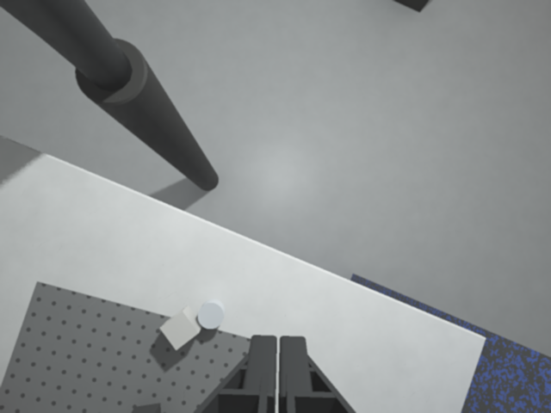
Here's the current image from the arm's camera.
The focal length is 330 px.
how to center the jaws on pixel (357, 374)? left or right, up or down, how much
Answer in a sentence.
To point right at pixel (357, 374), I need to shift 10.2 centimetres to the right and 20.6 centimetres down.
What direction, left or right, puts the gripper in line with the block at (182, 327)? Answer in a sentence.
To line up with the block at (182, 327), the gripper must shift left.
whats the distance to pixel (318, 311) from the gripper fingers
Answer in a sentence.
The distance from the fingertips to pixel (318, 311) is 32.1 centimetres.
How far ahead of the fingertips, along the approach axis, is pixel (357, 374)? Answer in a sentence.
The approach depth from the fingertips to pixel (357, 374) is about 27.8 centimetres.
to reach pixel (176, 295) do the jaws go right?
no
What's the approach distance from the fingertips to the block at (182, 327)? Answer in a sentence.
To be level with the block at (182, 327), the gripper must still advance 24.1 centimetres.
